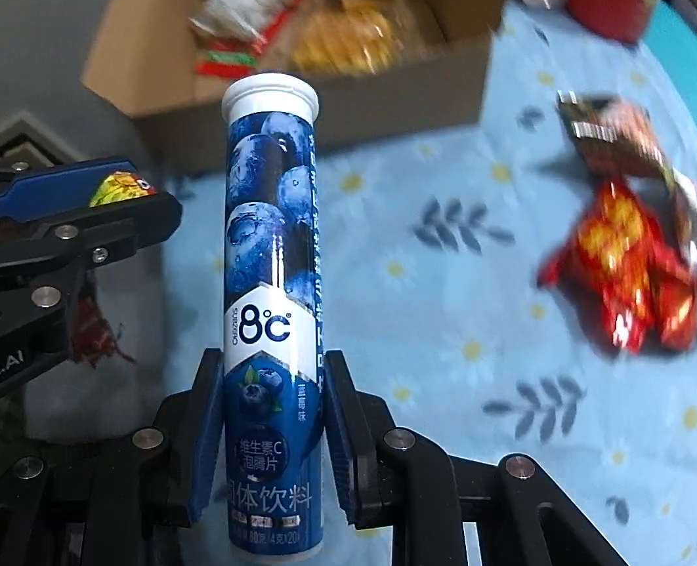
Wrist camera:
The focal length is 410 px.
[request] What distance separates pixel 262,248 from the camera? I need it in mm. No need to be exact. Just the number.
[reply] 102
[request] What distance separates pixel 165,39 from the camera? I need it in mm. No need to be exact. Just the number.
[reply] 262
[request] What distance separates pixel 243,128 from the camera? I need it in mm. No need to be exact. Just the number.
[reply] 110
